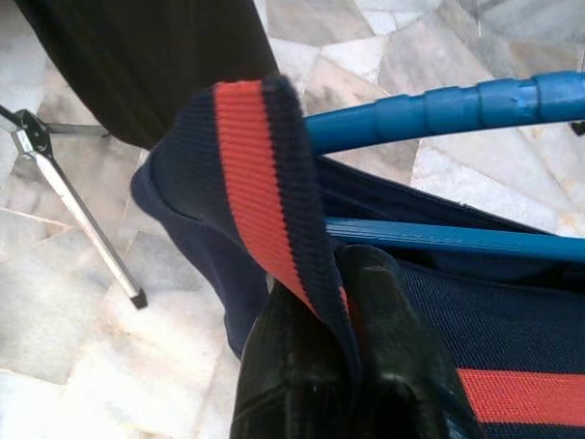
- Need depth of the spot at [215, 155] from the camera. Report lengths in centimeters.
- I'd say 6.4 cm.
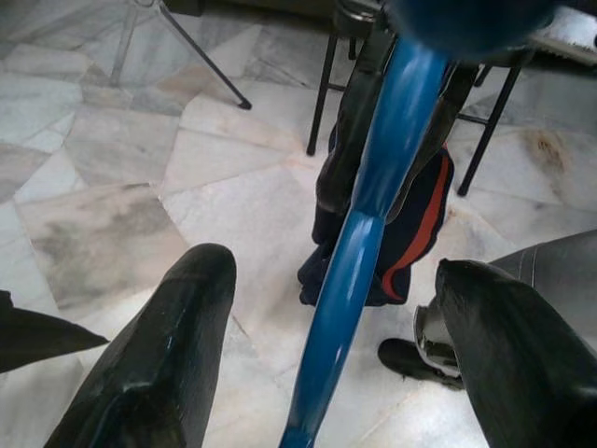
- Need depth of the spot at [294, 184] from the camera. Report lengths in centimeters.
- I'd say 103.5 cm.
